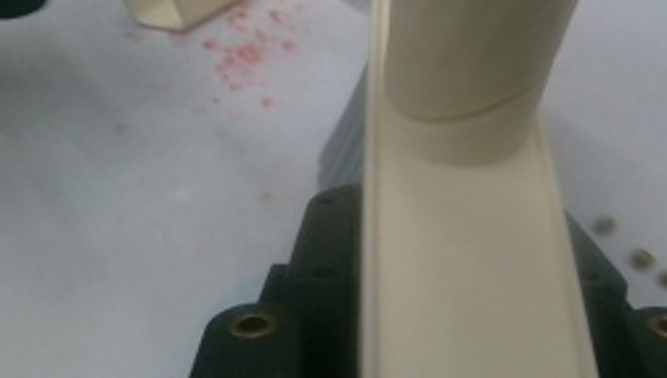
<question>depth check: pixel (332, 212) vs pixel (599, 159), which is farther</question>
<answer>pixel (599, 159)</answer>
<question>Pixel (411, 257) closer than pixel (660, 17)?</question>
<answer>yes</answer>
<question>Camera-to-pixel (332, 22) range?</question>
<answer>~9.6 inches</answer>
<question>How far would I have to move to get from pixel (332, 22) to pixel (663, 17) in a straight line?</question>
<answer>~5.0 inches</answer>
<question>Report the depth value at pixel (663, 17).</question>
<answer>~8.0 inches</answer>
